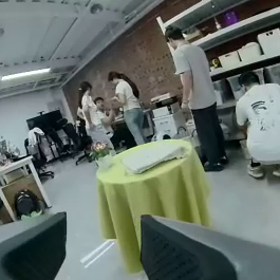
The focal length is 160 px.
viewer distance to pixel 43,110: 441.6 cm.
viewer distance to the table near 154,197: 59.1 cm.
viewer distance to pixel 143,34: 275.5 cm.
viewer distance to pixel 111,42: 321.7 cm.
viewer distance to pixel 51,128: 416.6 cm.
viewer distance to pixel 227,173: 158.1 cm.
